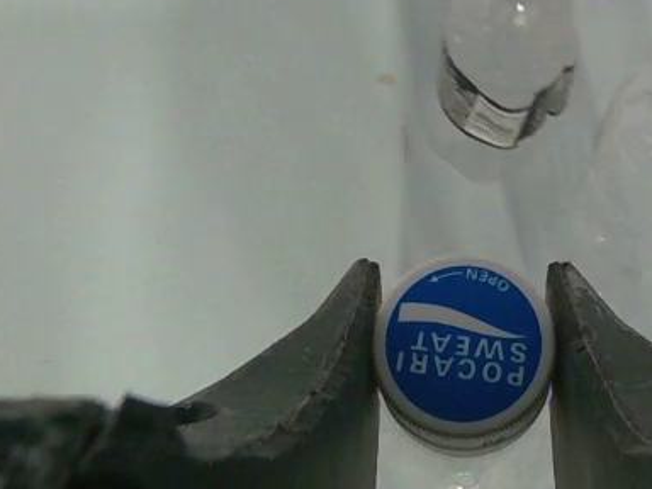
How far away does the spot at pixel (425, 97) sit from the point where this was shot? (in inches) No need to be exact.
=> 16in
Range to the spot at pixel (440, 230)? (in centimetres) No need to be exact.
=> 37cm
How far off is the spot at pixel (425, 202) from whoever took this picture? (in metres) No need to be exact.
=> 0.38m
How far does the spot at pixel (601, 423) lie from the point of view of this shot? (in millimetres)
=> 78mm
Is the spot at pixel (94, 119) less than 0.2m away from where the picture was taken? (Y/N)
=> N
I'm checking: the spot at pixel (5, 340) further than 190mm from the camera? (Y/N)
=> Y
